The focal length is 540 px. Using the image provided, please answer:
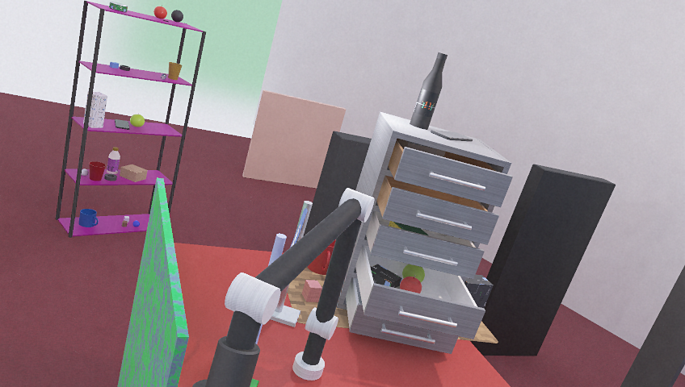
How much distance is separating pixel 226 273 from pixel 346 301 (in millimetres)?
379

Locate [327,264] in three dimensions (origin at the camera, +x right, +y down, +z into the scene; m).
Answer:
(-0.049, 0.233, 1.769)

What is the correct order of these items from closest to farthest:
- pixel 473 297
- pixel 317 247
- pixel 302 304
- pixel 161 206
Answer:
pixel 317 247, pixel 161 206, pixel 302 304, pixel 473 297

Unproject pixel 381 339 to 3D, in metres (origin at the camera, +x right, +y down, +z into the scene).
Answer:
(0.113, 0.421, 1.544)

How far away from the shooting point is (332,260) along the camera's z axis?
1.192m

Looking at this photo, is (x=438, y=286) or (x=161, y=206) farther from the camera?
(x=438, y=286)

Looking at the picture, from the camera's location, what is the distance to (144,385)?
1257 millimetres

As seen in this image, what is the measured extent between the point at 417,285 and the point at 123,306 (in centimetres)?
159.5

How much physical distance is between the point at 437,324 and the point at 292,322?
1.279 feet

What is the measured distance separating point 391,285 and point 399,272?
0.448 feet

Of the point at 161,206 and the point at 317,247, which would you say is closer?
the point at 317,247

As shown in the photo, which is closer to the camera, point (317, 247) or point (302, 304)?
point (317, 247)

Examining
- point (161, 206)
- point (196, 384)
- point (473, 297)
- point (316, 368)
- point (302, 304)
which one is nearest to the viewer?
point (196, 384)

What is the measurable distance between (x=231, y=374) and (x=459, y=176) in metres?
0.869

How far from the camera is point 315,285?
5.336 ft

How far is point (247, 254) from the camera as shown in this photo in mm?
1810

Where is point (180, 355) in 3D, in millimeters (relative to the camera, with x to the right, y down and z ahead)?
(-295, 297, 979)

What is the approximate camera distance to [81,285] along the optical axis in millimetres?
2567

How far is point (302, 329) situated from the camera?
148.0 cm

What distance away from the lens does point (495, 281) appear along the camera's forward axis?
111.56 inches

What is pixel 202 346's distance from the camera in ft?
4.233

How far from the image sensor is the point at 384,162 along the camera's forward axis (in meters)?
1.501

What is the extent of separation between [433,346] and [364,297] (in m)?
0.272
